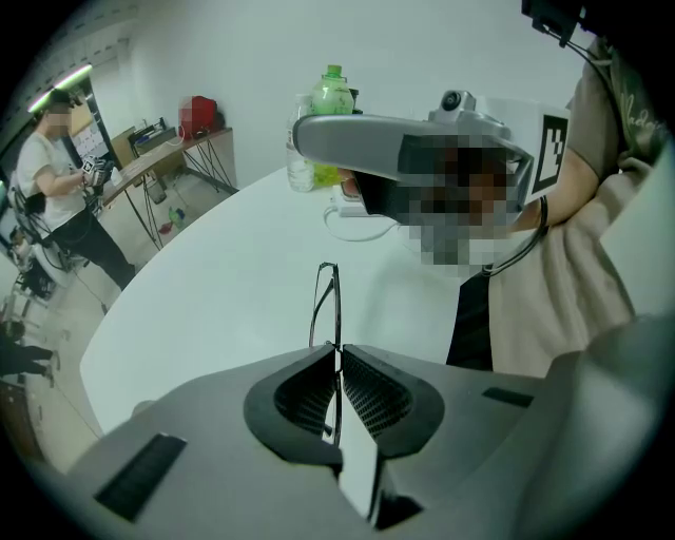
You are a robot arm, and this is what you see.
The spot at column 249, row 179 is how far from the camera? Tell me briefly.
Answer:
47.0 in or so.
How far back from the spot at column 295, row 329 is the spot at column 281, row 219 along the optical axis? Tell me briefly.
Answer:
4.3 in.
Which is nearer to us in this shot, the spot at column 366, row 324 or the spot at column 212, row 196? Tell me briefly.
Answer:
The spot at column 366, row 324 is closer.
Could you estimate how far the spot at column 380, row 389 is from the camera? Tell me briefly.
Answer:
I'd say 2.6 in.
